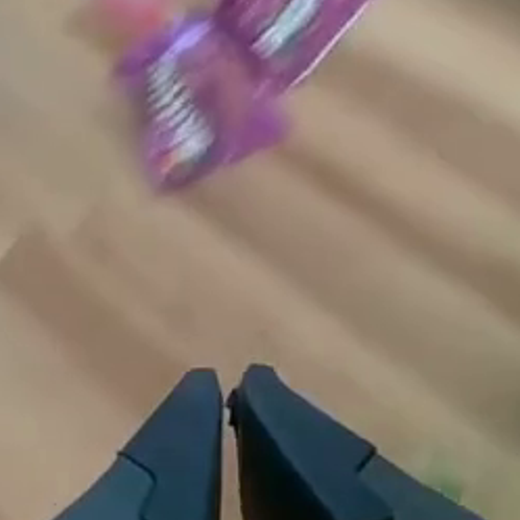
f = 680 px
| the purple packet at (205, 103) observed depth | 13.2 in |
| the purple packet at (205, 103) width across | 2.4 in |
